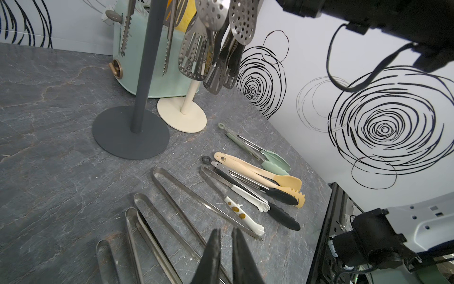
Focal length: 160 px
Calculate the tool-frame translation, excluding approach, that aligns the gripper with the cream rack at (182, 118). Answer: 0.116 m left / 0.048 m down
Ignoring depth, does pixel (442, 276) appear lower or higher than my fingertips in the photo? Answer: lower
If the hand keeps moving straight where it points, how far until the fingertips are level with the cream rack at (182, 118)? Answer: 0.350 m
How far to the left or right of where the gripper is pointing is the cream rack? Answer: 0.116 m left
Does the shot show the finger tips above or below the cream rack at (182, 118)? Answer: below
